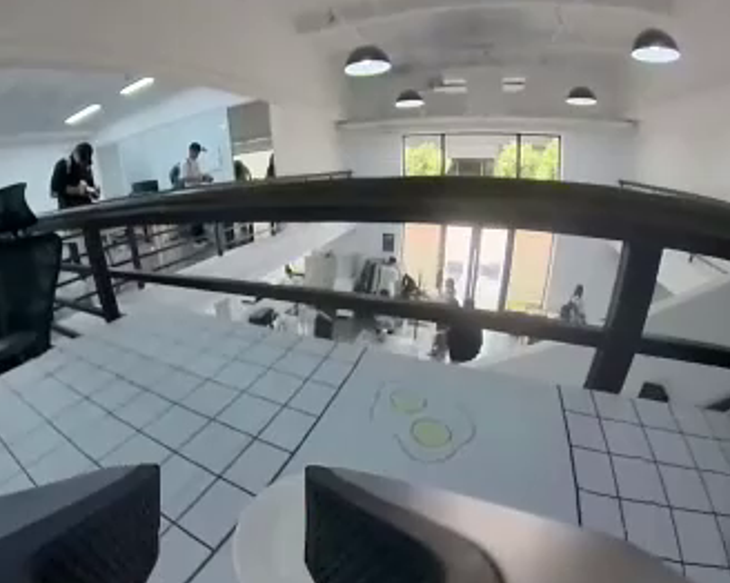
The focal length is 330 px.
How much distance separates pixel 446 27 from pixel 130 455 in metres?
6.493

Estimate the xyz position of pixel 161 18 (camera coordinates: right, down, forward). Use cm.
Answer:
(-174.0, -278.3, 234.9)

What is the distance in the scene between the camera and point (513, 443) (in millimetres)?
381

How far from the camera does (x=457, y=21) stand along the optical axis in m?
4.666

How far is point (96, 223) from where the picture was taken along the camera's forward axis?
80.6cm

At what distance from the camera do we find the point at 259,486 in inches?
11.57

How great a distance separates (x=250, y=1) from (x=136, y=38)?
220.2 cm

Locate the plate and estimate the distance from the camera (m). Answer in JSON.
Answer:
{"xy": [272, 564], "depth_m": 0.217}

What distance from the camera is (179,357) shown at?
49.6cm

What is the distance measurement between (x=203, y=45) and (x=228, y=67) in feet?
1.551

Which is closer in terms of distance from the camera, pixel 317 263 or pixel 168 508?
pixel 168 508

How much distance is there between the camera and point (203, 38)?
9.672 feet

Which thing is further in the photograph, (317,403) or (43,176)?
(43,176)

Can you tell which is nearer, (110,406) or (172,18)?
(110,406)

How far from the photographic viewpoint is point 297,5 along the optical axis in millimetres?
3993

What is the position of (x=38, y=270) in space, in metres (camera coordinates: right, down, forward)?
(-1.072, -0.081, 0.765)

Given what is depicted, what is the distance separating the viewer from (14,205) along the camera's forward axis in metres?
0.703

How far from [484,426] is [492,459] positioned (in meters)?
0.052
